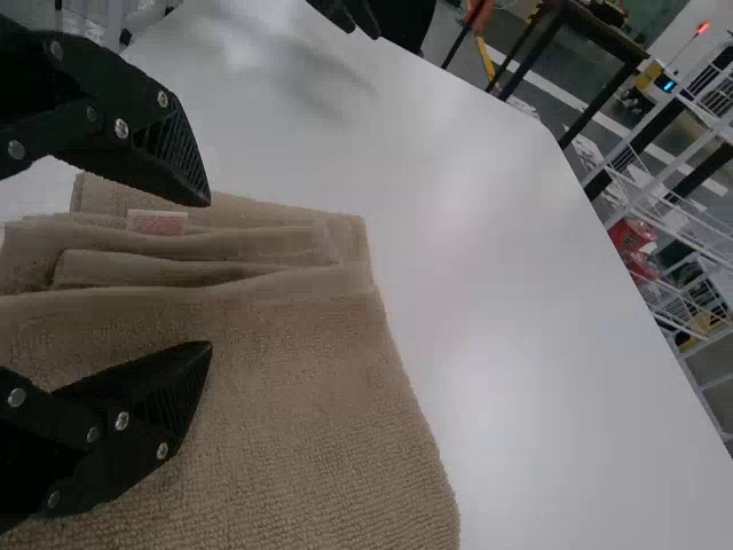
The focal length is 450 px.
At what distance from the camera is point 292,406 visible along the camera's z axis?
218mm

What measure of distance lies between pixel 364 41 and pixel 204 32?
0.274 metres

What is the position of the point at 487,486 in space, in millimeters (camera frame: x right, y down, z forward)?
(68, 126, 264)

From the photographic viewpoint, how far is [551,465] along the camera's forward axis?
0.296 m

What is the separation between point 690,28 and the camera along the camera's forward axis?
7320mm

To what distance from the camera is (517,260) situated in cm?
45.4

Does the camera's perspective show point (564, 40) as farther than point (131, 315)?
Yes

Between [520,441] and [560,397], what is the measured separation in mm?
69

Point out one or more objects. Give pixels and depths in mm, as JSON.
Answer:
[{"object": "small pale label", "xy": [157, 221], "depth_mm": 254}]

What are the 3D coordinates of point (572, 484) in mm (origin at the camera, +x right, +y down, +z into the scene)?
(131, 139, 293)

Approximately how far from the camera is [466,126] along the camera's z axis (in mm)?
638

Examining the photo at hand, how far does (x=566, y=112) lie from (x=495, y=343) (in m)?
5.081

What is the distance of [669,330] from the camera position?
205.8 centimetres

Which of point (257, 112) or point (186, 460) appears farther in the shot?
point (257, 112)

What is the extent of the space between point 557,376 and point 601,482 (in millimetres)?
82

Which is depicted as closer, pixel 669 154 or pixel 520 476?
pixel 520 476

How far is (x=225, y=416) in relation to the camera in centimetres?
20.3

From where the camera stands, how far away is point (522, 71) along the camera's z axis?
1.602 m
